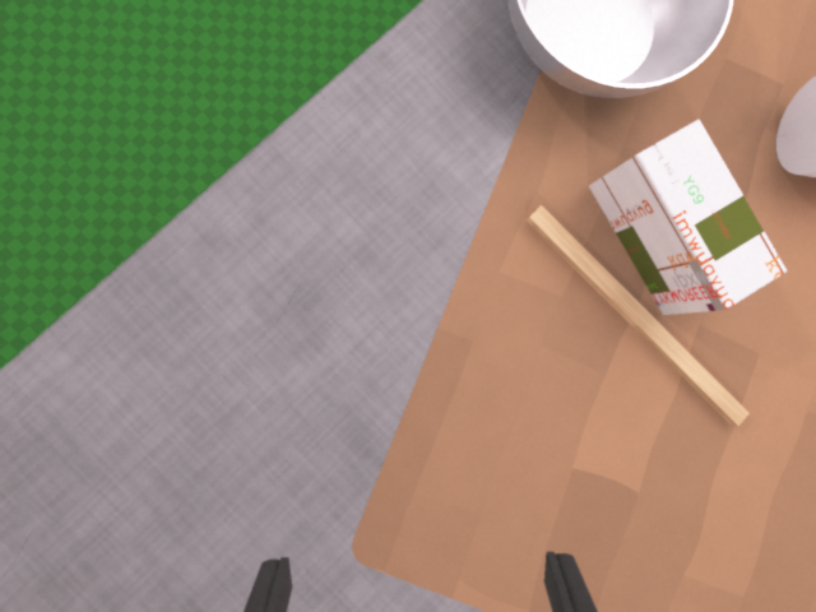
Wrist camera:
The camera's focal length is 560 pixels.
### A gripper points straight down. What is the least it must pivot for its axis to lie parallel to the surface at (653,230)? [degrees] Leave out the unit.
0

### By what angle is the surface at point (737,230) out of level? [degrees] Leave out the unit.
0

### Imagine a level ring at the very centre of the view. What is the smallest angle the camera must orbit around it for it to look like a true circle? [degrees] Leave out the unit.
7

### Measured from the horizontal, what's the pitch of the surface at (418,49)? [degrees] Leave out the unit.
0

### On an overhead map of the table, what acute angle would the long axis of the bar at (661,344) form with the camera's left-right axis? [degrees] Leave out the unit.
44

